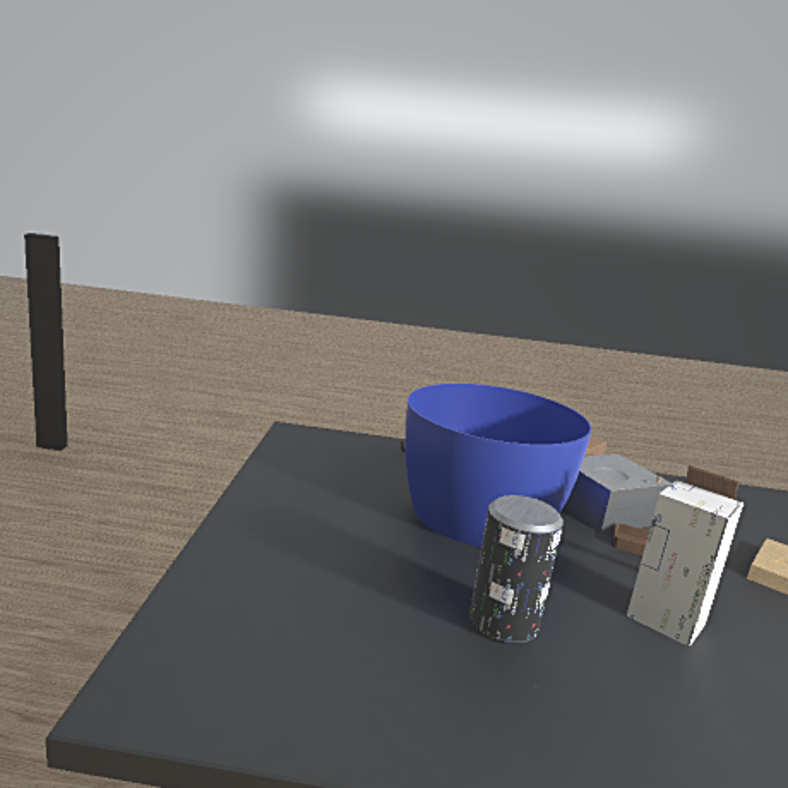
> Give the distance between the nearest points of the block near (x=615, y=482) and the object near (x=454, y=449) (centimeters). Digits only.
3
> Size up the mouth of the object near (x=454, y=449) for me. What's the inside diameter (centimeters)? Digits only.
22
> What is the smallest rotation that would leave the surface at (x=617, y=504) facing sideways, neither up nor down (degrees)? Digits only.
1
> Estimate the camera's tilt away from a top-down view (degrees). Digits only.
73
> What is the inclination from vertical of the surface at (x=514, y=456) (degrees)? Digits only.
2
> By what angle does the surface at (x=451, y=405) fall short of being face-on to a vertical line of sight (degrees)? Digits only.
86
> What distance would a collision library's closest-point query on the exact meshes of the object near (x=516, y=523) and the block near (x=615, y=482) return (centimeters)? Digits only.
23
